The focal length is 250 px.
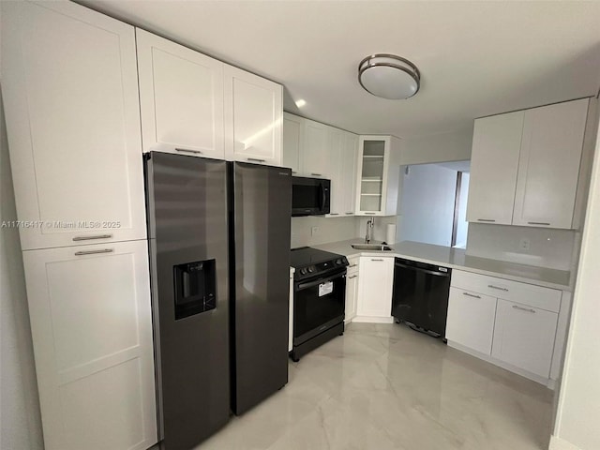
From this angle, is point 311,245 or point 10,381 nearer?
point 10,381

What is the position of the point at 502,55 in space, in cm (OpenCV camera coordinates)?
(116, -97, 144)

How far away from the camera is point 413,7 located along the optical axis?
3.65ft

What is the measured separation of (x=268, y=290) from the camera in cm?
182

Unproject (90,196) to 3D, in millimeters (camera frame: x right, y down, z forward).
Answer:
(-1024, -140, 1226)

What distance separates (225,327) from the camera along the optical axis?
1619 millimetres

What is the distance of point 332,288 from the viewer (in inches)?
103

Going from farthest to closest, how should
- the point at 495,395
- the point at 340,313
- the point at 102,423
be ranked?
the point at 340,313 > the point at 495,395 > the point at 102,423

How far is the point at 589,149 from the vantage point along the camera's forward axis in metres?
1.99

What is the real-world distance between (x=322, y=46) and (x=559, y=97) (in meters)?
2.01

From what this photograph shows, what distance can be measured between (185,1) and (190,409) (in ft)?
7.06

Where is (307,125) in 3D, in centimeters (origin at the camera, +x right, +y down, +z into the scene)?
(9, -108, 271)

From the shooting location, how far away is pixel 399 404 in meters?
1.95

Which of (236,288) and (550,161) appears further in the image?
(550,161)

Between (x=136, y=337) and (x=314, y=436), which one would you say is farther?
(x=314, y=436)

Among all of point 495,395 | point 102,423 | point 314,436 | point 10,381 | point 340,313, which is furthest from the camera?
point 340,313

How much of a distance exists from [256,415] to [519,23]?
9.09 ft

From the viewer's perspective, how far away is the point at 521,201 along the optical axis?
2332mm

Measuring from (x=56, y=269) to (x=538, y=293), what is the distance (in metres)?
3.29

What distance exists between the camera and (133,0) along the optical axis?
3.72 ft

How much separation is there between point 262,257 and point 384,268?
183 centimetres

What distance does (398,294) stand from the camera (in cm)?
302

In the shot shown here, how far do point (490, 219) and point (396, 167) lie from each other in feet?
4.43
